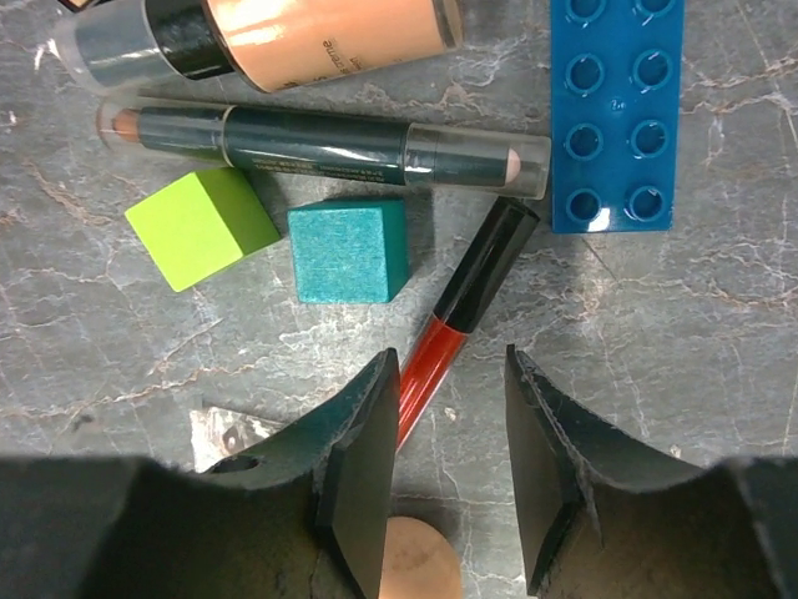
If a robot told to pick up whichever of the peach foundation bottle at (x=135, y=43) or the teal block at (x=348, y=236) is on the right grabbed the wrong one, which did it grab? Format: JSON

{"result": "the peach foundation bottle"}

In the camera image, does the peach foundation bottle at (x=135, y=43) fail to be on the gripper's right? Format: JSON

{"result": "yes"}

